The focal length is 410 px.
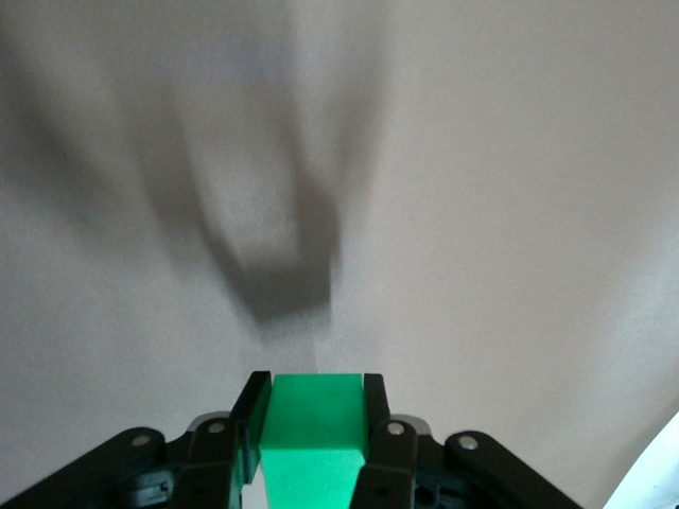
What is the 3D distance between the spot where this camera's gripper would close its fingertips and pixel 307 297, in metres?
0.050

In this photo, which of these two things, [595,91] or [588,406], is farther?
[588,406]

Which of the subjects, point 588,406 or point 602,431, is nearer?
point 588,406

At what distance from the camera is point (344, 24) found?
12.6 cm

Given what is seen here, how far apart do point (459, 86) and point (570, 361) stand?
201 millimetres

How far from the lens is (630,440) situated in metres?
0.351

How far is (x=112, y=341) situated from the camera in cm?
17.5

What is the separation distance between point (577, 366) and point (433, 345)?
11.5cm

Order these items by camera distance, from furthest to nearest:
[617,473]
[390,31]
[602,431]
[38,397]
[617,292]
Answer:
[617,473]
[602,431]
[617,292]
[38,397]
[390,31]

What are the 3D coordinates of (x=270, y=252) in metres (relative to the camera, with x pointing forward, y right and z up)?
(0.167, -0.029, 0.002)

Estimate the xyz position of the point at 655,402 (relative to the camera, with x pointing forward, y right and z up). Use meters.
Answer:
(0.319, 0.245, -0.113)

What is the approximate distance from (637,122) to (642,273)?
0.097 m

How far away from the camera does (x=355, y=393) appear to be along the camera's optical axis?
0.491 feet

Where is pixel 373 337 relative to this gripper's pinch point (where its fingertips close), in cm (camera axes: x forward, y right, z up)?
(4.5, 2.7, 2.2)

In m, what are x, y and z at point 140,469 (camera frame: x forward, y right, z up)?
(0.102, -0.050, -0.053)

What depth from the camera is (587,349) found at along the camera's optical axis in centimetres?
25.8

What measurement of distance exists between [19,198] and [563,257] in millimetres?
231

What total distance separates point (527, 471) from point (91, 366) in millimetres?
176

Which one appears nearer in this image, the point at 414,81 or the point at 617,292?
the point at 414,81

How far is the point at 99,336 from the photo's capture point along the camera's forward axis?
172 millimetres

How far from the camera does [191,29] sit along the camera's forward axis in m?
0.117

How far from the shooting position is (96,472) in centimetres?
9.6

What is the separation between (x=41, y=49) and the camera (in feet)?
0.368

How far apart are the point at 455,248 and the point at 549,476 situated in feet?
0.959

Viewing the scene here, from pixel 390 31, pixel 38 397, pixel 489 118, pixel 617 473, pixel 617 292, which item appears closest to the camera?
pixel 390 31

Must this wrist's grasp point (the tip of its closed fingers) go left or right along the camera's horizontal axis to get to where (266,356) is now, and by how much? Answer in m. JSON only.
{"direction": "left", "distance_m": 0.026}

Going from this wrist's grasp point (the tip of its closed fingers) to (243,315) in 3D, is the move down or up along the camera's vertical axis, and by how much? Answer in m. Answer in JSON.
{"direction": "up", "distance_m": 0.037}
